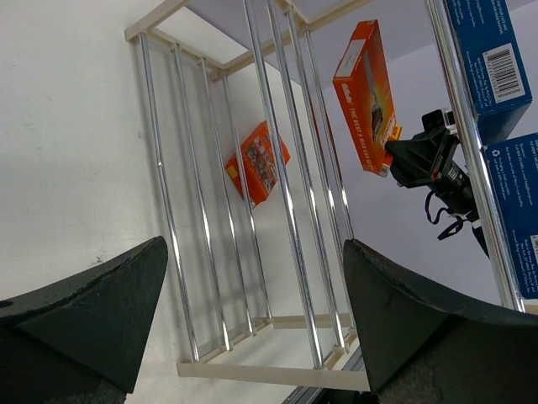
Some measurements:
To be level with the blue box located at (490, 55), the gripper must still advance 6.0 inches.
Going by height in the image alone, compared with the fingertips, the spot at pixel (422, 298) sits lower.
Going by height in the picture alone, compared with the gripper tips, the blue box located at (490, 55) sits higher.
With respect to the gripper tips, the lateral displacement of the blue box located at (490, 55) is 6.4 inches right.
